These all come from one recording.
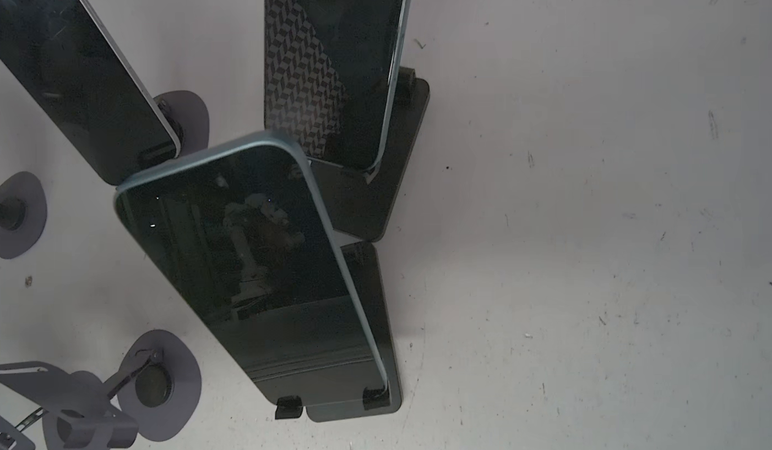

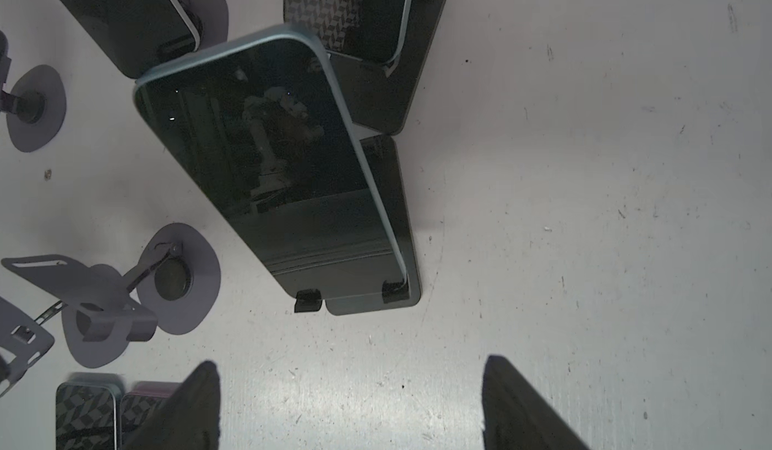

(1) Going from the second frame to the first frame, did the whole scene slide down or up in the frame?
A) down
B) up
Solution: A) down
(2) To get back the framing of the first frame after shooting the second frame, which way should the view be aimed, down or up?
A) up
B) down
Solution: A) up
